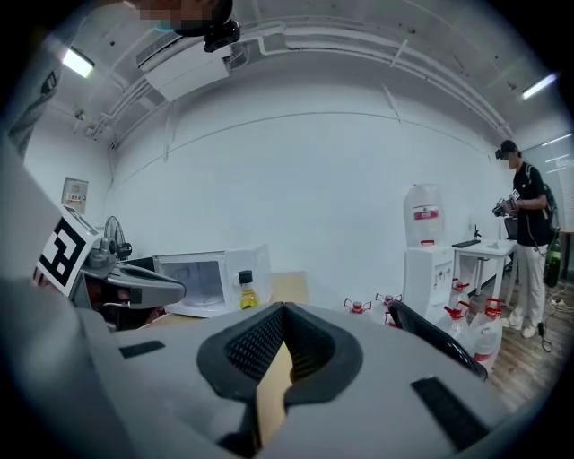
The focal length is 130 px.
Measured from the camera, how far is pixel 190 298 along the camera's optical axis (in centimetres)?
48.1

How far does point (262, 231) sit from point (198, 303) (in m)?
0.668

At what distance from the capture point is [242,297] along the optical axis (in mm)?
306

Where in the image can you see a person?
[529, 242]

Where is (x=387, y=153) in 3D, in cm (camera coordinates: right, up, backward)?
(89.4, 71.7, -94.1)

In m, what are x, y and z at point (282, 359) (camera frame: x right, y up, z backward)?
(-0.011, -0.298, -0.253)

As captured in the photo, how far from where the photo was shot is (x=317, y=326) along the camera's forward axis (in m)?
0.070

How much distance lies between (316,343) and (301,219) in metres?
0.952

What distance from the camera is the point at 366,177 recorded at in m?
0.958

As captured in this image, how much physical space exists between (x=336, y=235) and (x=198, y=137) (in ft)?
5.390

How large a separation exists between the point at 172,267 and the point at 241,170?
885mm

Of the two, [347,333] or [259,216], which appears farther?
[259,216]

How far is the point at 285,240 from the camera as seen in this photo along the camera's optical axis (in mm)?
1008

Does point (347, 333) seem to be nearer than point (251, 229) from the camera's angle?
Yes

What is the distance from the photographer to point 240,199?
1.042 m

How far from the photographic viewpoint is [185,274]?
573mm

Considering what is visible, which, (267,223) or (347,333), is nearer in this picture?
(347,333)

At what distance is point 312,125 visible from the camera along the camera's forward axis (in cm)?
99.7
